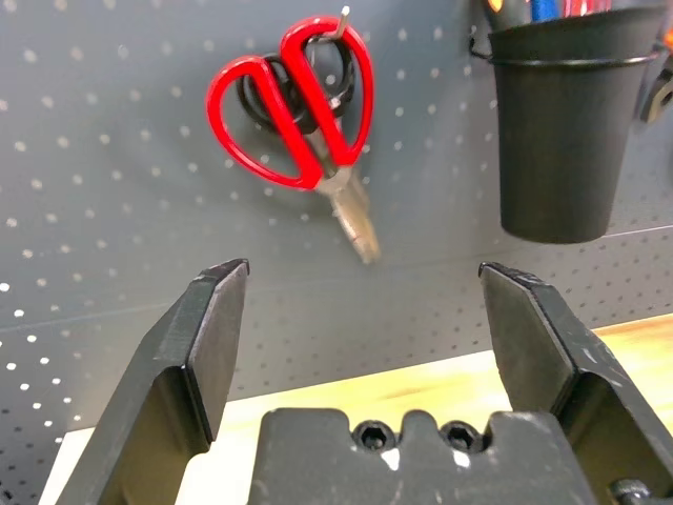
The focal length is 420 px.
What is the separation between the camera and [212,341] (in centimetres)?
9.3

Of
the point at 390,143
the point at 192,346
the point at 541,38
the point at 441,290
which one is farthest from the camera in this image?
the point at 441,290

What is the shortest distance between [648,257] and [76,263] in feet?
1.475

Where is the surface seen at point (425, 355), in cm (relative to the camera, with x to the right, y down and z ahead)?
(7.9, 9.0, 35.7)

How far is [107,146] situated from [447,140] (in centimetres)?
19.9

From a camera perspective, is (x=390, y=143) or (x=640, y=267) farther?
(x=640, y=267)

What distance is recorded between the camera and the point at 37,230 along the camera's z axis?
0.234m

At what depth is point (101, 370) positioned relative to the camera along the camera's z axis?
289 millimetres

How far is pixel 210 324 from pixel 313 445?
41mm

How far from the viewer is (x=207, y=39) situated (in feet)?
0.682

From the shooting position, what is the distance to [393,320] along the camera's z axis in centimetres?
32.9

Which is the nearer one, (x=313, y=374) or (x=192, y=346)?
(x=192, y=346)

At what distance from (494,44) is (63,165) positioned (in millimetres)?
244

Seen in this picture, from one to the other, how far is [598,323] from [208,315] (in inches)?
16.27

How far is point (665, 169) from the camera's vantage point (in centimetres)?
31.8

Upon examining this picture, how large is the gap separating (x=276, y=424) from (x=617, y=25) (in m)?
0.214

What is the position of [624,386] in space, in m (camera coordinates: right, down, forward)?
(0.052, 0.024, 0.073)

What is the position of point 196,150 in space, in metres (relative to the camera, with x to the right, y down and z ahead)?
(-0.077, -0.056, 0.233)

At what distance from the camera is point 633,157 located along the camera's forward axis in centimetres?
30.7

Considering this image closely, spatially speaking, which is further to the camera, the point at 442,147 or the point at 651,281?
the point at 651,281

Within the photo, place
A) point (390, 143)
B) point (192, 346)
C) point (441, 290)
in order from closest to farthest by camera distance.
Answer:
point (192, 346)
point (390, 143)
point (441, 290)

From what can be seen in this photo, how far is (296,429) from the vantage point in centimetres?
6.4

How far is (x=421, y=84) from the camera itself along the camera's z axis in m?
0.244
